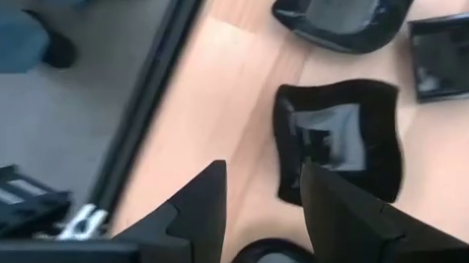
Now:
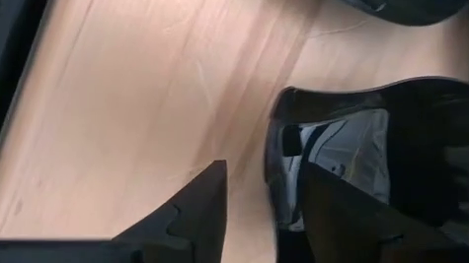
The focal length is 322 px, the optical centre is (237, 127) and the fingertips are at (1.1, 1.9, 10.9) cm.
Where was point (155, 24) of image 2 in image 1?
[225, 61]
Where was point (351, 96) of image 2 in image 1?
[317, 88]
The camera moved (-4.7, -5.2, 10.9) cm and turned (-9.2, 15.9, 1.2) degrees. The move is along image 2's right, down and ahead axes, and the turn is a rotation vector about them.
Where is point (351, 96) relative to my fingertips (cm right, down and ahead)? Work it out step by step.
Same point in image 1: (317, 88)
Lens distortion: small
With the camera's turn undone = (317, 88) rotated by (9.2, -15.9, -1.2) degrees = (226, 35)
Parallax in x = 226 - 351 = -125 px
Pixels from centre = 226 - 237 = -11 px
Depth = (focal length * move right - pixels from centre * move ahead) / parallax = (322 * (-4.7) - (-11) * 10.9) / (-125) = (-1513.4 - (-119.9)) / (-125) = -1393.5 / (-125) = 11.1 cm
Right of the camera = (x - centre x) * depth / focal length = (351 - 237) * 11.1 / 322 = 3.9 cm
Down from the camera = (y - centre y) * depth / focal length = (96 - 127) * 11.1 / 322 = -1.1 cm
From the fingertips = (right, down, depth) - fingertips = (3.9, -1.1, 11.1) - (1.1, 1.9, 10.9) = (2.8, -3.0, 0.2) cm
Between the fingers? no
